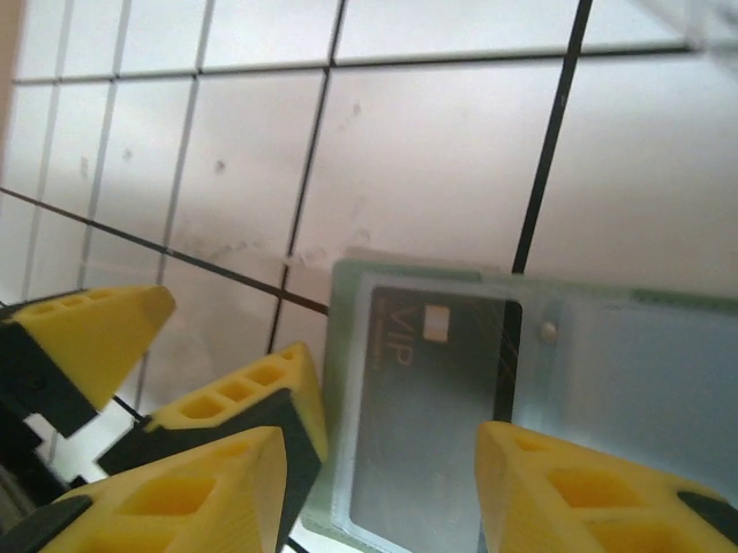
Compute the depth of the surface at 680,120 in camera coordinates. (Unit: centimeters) 11.9 cm
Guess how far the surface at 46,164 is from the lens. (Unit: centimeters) 36.8 cm
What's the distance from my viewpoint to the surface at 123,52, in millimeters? 301 mm
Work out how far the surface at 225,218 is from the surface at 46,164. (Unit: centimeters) 24.5 cm
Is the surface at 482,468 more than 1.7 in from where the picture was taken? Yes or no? Yes
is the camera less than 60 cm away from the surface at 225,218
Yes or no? Yes
